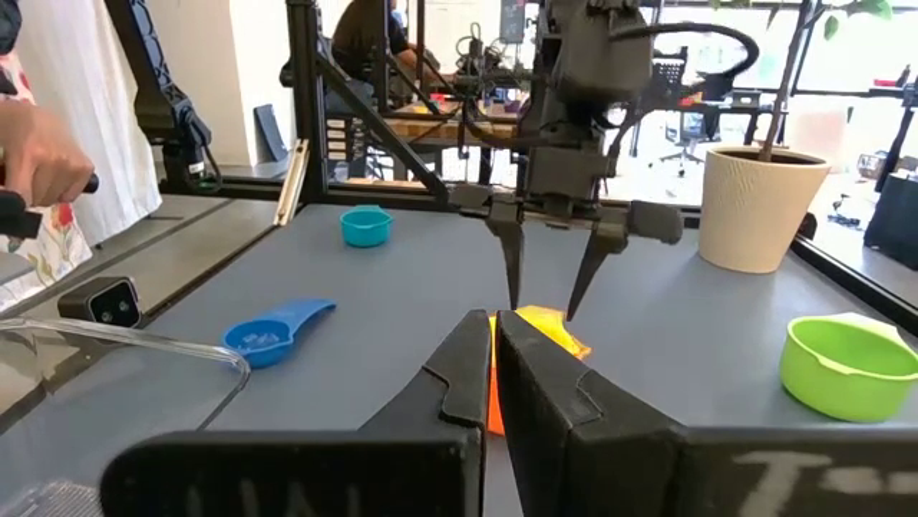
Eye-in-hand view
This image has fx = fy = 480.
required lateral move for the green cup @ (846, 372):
right
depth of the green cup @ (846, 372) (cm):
32.4
